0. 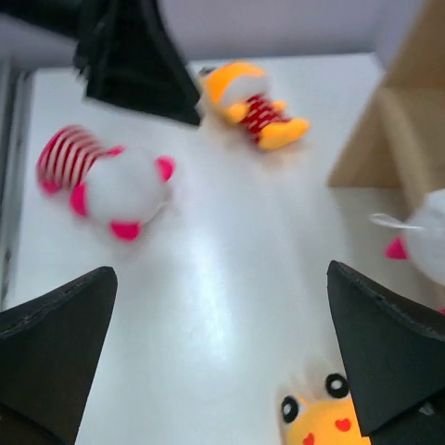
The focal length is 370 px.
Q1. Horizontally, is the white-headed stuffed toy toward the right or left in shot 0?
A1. left

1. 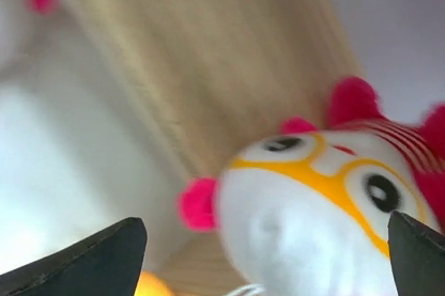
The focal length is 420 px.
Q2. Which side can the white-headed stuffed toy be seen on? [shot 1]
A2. right

